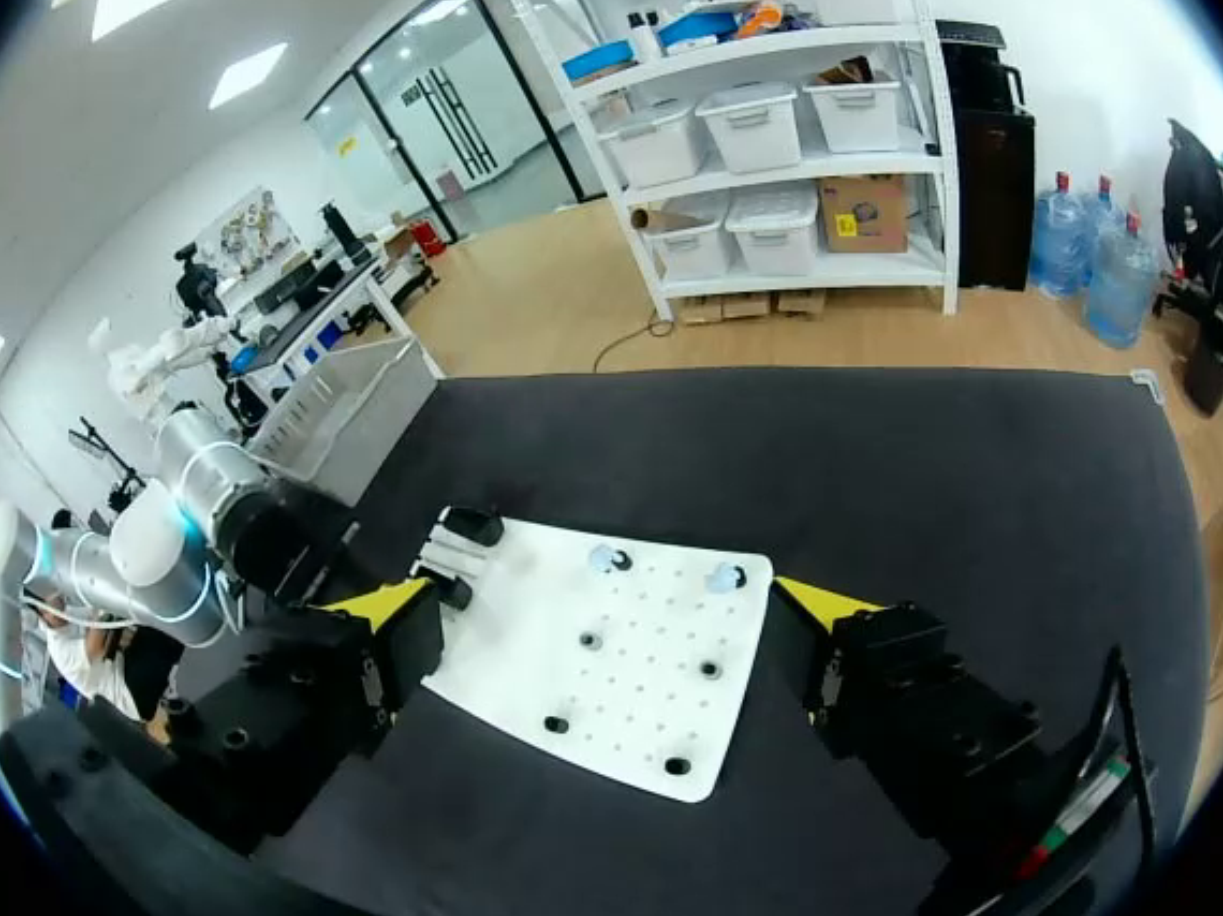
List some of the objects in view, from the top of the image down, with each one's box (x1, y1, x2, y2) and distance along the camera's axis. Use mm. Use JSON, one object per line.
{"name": "white storage bin", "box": [805, 75, 901, 152], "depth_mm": 944}
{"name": "white storage bin", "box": [695, 82, 802, 174], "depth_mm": 1036}
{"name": "white storage bin", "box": [601, 99, 706, 189], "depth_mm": 1200}
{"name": "white metal shelf", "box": [622, 127, 942, 206], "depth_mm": 933}
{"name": "cardboard box", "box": [820, 174, 908, 253], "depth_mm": 1246}
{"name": "white storage bin", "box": [725, 182, 820, 277], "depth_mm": 1307}
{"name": "white storage bin", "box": [650, 191, 738, 281], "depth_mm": 1523}
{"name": "white metal shelf", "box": [661, 234, 946, 298], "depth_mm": 1238}
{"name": "cardboard box", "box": [777, 290, 826, 317], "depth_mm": 1539}
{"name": "cardboard box", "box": [723, 292, 770, 320], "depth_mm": 1635}
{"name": "cardboard box", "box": [678, 296, 723, 324], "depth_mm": 1705}
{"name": "gray plastic crate", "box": [247, 339, 436, 506], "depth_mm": 657}
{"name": "white pegboard", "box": [421, 519, 772, 802], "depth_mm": 251}

